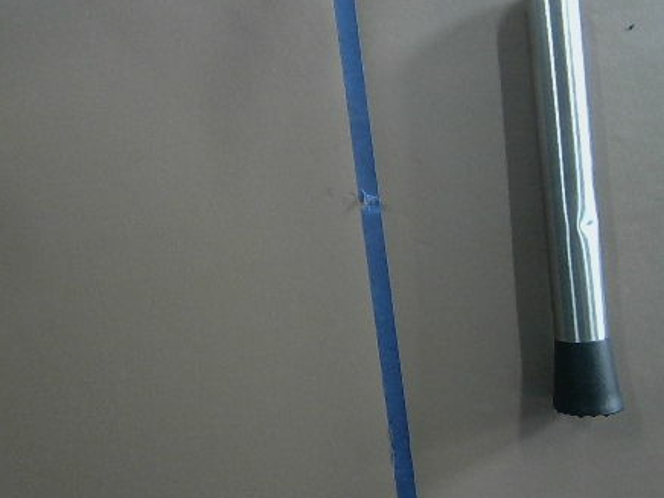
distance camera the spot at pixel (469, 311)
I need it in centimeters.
35.5 cm
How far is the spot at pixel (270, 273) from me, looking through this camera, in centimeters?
35.3 cm
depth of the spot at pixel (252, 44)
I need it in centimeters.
34.4 cm
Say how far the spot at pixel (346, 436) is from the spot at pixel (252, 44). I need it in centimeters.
20.1 cm
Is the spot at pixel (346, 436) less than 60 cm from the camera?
Yes
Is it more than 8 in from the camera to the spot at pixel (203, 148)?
Yes
